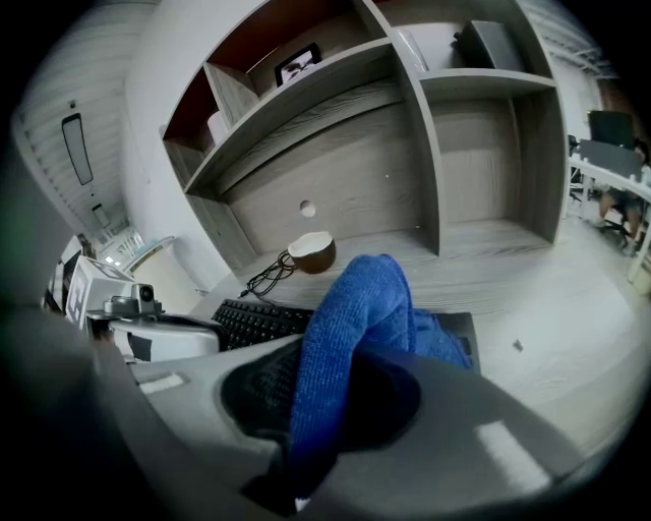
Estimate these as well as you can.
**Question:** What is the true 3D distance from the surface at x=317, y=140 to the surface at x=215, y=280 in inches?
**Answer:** Approximately 52.2 inches

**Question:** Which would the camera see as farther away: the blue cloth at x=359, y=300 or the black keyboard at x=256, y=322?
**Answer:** The black keyboard

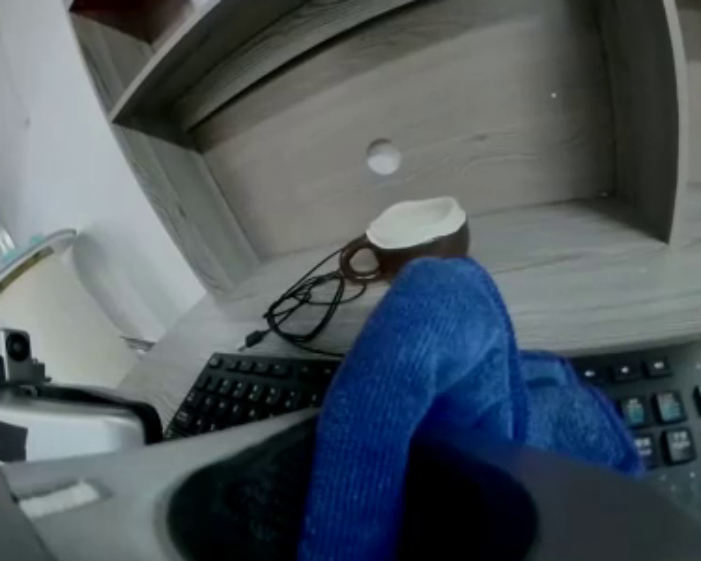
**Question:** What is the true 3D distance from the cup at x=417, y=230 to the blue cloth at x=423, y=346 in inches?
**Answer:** Approximately 7.3 inches

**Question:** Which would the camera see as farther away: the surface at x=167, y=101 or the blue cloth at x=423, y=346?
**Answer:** The surface at x=167, y=101

